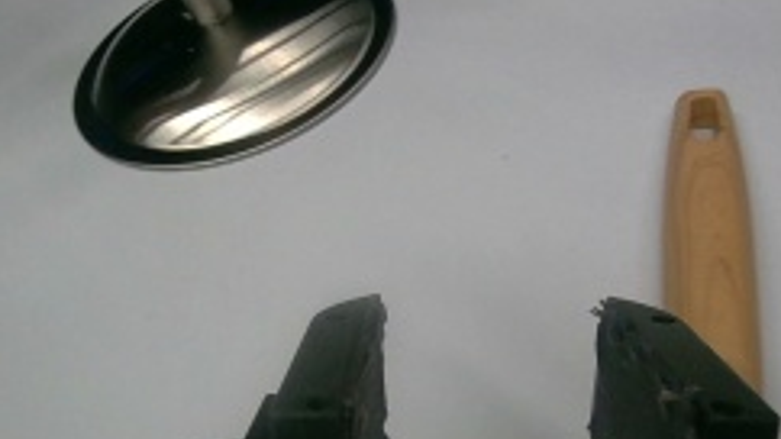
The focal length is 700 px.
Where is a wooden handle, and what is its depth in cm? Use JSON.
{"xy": [711, 250], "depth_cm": 18.5}
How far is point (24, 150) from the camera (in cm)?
30.2
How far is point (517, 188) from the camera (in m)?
0.233
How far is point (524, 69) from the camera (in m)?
0.267
